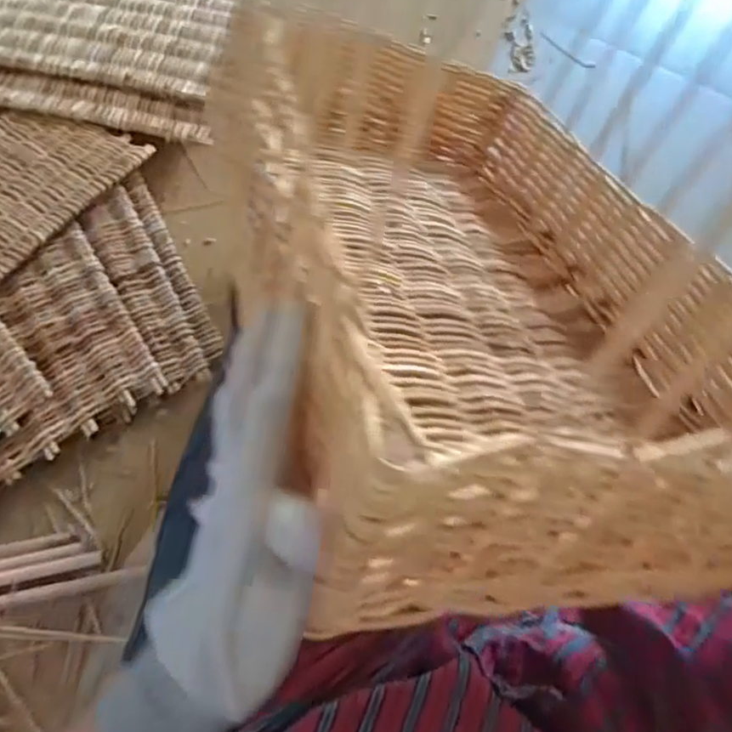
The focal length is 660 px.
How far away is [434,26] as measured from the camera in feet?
3.758

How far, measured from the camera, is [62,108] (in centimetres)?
102.7

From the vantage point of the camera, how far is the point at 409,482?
0.829 ft

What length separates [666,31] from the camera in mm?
1659

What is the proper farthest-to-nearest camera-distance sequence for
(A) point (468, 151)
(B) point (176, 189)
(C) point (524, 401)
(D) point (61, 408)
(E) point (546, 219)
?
(B) point (176, 189)
(D) point (61, 408)
(A) point (468, 151)
(E) point (546, 219)
(C) point (524, 401)

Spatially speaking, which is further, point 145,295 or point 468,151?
point 145,295

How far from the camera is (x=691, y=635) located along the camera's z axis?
535 mm

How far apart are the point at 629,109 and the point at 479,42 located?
0.872 meters

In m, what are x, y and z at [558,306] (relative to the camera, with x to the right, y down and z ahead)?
(0.185, -0.063, 0.632)

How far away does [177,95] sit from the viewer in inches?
40.57

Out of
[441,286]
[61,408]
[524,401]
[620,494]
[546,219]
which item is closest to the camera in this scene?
[620,494]

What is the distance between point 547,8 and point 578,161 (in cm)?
99.8

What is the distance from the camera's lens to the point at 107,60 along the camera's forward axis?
3.432 feet

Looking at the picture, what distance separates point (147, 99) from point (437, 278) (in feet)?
2.330

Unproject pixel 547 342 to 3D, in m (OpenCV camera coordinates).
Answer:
(0.155, -0.026, 0.568)

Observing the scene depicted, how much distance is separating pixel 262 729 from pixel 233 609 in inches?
7.71

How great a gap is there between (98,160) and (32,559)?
55.8 centimetres

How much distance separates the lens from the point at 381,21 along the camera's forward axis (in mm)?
1559

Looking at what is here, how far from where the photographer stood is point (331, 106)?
68.5 centimetres

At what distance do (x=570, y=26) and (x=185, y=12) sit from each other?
34.55 inches

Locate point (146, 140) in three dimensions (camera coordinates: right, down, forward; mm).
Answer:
(-348, -364, 1013)

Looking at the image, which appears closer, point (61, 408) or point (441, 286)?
point (441, 286)
